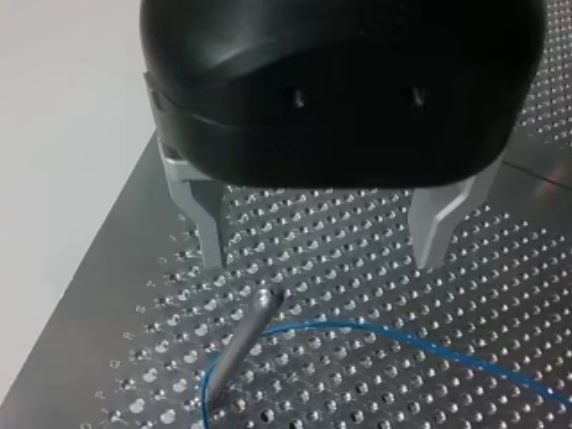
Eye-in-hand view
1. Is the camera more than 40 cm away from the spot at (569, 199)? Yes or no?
Yes
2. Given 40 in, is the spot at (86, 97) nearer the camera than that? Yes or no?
Yes
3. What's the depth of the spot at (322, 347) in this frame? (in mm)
Roughly 389 mm
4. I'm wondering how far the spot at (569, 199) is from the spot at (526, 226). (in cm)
Roughly 7.6 cm
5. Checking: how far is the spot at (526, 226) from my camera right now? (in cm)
Roughly 51.5 cm
